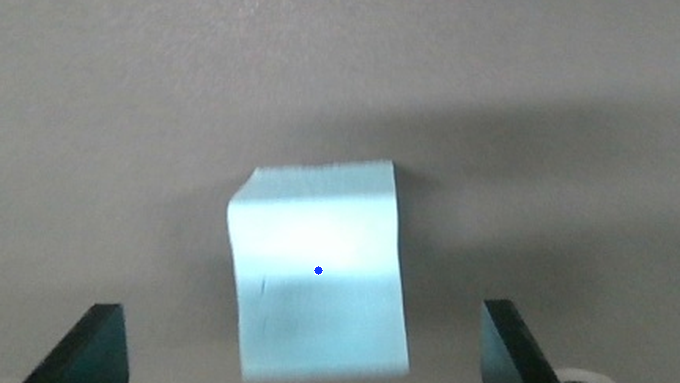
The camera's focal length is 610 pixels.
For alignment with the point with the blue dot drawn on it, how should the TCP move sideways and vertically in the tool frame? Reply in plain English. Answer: To face the point with the blue dot drawn on it head-on, the hand should translate 2mm right and 6mm up.
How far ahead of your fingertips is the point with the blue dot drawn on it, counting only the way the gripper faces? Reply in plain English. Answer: Ignoring sideways offset, the point with the blue dot drawn on it is ahead of the fingertips along the gripper's axis by 40mm.
